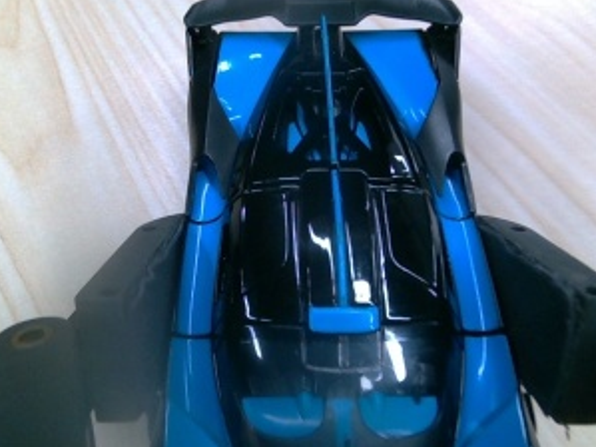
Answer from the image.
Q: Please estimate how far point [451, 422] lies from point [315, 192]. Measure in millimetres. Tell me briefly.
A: As the crow flies, point [451, 422] to point [315, 192] is 42 millimetres.
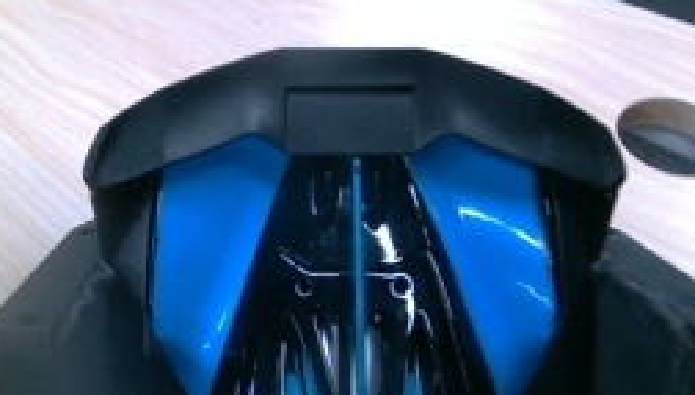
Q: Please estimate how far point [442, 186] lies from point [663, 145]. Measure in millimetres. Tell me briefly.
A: As the crow flies, point [442, 186] to point [663, 145] is 268 millimetres.
